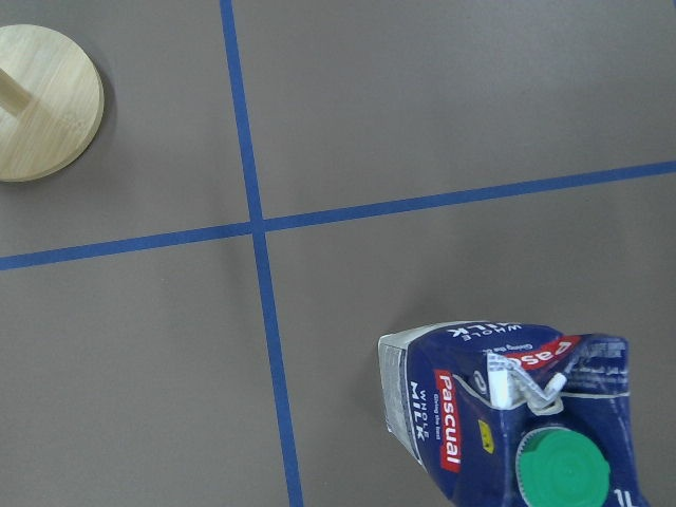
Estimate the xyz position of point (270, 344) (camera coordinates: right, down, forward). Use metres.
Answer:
(-0.051, 0.067, 0.372)

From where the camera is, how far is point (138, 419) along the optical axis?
0.359 metres

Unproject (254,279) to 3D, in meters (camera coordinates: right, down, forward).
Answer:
(-0.065, 0.018, 0.379)

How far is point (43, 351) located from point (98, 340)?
4.0cm

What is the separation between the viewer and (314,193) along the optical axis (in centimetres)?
39.2

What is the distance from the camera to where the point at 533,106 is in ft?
1.356

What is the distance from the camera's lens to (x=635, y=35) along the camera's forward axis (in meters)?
0.429

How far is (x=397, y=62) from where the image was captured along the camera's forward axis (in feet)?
1.352

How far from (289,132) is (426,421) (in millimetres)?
252

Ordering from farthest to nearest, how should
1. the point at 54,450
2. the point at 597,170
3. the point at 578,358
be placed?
the point at 597,170 → the point at 54,450 → the point at 578,358

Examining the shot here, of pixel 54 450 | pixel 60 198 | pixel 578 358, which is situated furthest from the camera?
pixel 60 198

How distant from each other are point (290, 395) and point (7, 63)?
1.100 feet

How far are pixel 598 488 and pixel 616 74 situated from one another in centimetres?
37.2

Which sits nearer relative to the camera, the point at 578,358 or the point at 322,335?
the point at 578,358

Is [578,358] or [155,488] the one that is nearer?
[578,358]

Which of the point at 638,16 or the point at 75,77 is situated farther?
the point at 638,16

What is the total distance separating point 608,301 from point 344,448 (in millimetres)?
238

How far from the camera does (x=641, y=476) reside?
1.226 ft

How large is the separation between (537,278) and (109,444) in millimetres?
347

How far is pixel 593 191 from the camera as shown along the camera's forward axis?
0.405 metres

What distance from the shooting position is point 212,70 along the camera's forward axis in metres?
0.402

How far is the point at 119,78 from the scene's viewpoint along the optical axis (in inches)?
15.61

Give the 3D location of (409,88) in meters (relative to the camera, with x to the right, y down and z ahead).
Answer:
(0.059, -0.140, 0.409)
